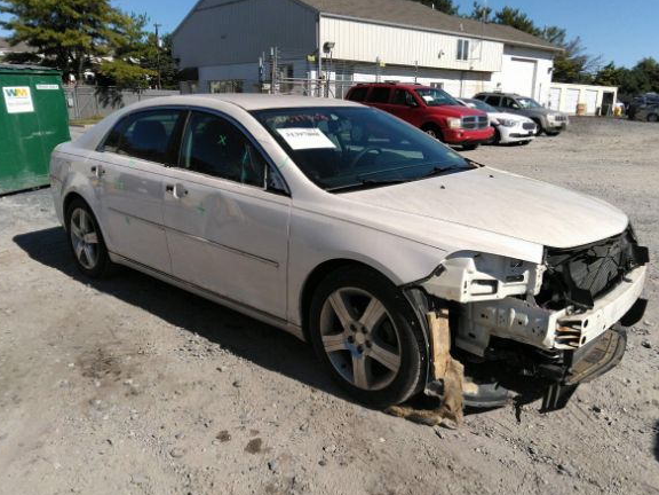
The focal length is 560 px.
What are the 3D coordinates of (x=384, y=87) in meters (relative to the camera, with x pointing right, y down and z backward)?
(1.70, -4.90, -17.33)

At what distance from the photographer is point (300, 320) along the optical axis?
3301 mm

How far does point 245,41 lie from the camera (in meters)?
34.6

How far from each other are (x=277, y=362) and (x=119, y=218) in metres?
1.84

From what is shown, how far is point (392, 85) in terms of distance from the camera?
17.2 metres

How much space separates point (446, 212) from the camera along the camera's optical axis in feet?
9.54

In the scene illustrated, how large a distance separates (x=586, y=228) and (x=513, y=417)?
1.08 metres

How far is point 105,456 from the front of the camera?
273cm

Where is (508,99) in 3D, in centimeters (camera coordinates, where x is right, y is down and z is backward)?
(716, -592, -2256)

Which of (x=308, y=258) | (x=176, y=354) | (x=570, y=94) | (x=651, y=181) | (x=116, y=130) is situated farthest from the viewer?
(x=570, y=94)

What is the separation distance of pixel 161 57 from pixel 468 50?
82.5ft

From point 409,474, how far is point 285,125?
2.18 m

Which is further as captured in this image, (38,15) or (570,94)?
(570,94)

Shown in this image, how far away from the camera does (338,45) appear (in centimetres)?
3035

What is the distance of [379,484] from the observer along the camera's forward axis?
2553 millimetres

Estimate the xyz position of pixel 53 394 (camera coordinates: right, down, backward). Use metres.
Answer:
(-1.61, 0.86, -3.27)

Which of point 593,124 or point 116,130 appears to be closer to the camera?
point 116,130

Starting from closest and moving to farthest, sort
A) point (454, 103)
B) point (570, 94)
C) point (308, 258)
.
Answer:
1. point (308, 258)
2. point (454, 103)
3. point (570, 94)

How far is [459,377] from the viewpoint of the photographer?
9.28ft

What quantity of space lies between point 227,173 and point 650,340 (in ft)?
10.1

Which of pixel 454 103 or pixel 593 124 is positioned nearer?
pixel 454 103

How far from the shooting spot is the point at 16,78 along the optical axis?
8.78 m

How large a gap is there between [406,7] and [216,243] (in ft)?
126
